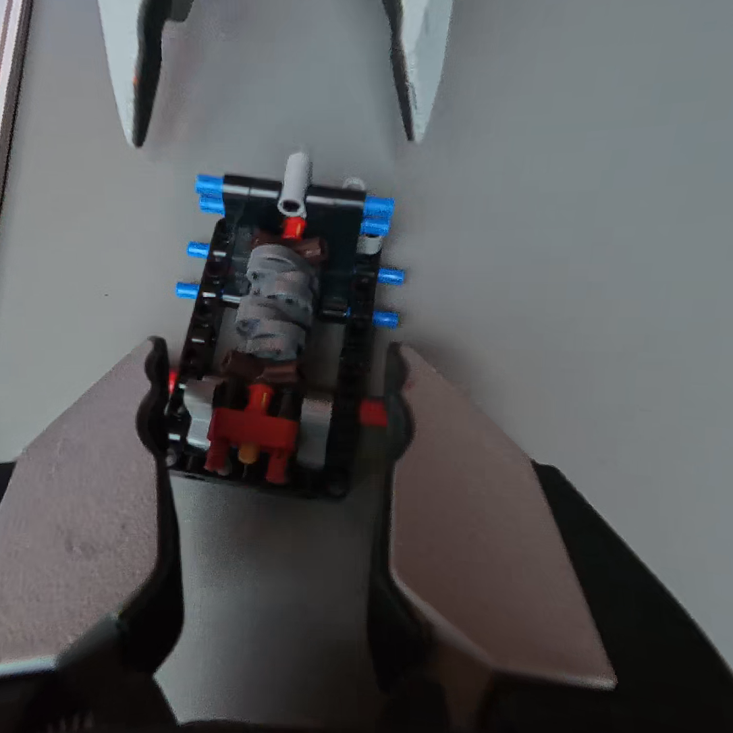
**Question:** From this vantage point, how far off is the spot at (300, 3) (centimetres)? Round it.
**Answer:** 23 centimetres, roughly.

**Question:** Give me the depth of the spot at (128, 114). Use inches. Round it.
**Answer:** Looks like 7 inches.

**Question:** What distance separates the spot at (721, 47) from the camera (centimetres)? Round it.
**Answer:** Its depth is about 25 centimetres.

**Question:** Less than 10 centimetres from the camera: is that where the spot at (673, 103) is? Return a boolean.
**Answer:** False

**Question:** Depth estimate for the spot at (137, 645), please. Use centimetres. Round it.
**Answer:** 6 centimetres or so.

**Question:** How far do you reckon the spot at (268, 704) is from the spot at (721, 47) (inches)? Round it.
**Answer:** Somewhere around 11 inches.

